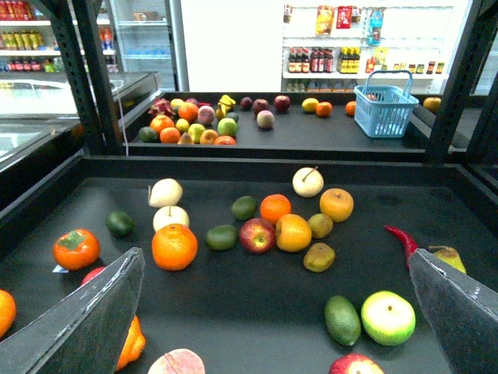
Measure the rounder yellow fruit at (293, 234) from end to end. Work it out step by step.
Actual size ≈ 8.4 cm
Opposite edges: (293, 214), (293, 252)
Size in the image = 252 − 214 = 38 px
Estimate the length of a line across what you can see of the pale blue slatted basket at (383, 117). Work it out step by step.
Actual size ≈ 26.2 cm
Opposite edges: (356, 104), (418, 104)
Size in the image = 418 − 356 = 62 px
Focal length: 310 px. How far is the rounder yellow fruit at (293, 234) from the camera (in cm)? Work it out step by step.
Depth = focal length × actual size / size in the image = 310 × 8.4 / 38 = 68.5 cm
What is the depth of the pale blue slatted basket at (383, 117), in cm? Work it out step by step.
Depth = focal length × actual size / size in the image = 310 × 26.2 / 62 = 131.0 cm
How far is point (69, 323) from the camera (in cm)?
6.6
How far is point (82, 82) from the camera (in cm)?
88.3
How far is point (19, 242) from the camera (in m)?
0.745
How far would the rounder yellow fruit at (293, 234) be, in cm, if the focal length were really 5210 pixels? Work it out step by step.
Depth = focal length × actual size / size in the image = 5210 × 8.4 / 38 = 1151.7 cm
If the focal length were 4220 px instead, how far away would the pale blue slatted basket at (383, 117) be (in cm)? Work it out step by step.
Depth = focal length × actual size / size in the image = 4220 × 26.2 / 62 = 1783.3 cm
